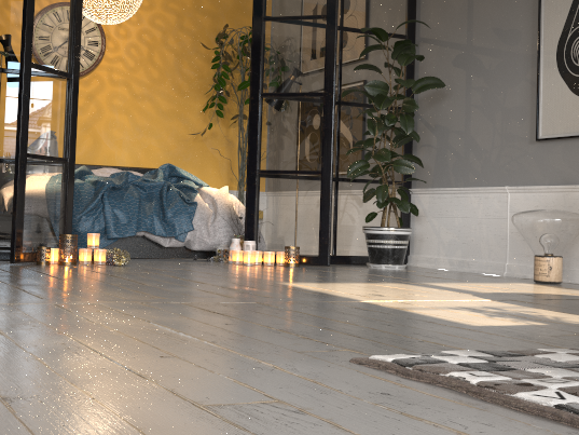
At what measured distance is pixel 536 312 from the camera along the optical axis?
375 centimetres

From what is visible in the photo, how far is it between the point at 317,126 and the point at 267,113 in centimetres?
39

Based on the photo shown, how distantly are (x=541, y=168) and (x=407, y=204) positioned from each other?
104 centimetres

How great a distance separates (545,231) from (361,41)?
2.43 meters

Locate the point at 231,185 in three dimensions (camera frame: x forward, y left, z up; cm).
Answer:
(968, 59, 33)

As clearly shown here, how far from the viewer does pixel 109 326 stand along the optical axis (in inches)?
111

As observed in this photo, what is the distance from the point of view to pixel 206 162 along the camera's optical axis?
9557mm

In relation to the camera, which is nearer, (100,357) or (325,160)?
(100,357)

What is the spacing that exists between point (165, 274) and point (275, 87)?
6.77 ft

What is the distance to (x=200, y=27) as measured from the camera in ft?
31.2

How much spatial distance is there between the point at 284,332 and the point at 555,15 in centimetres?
398

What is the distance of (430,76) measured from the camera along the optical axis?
727 centimetres

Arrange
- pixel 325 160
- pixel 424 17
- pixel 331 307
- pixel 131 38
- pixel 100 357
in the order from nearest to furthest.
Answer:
1. pixel 100 357
2. pixel 331 307
3. pixel 325 160
4. pixel 424 17
5. pixel 131 38

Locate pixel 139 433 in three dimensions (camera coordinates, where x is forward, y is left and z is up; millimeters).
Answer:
(1473, 228, -327)

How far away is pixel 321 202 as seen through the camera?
668 cm

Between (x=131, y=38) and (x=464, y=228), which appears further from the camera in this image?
(x=131, y=38)

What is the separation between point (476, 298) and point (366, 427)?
9.38 ft

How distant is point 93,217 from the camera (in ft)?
22.1

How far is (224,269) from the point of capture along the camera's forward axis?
6.00m

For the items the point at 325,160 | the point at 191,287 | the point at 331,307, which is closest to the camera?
the point at 331,307

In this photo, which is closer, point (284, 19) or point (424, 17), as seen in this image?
point (284, 19)

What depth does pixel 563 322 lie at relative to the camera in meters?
3.40

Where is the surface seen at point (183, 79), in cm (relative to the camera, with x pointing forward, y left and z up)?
(943, 105, 137)
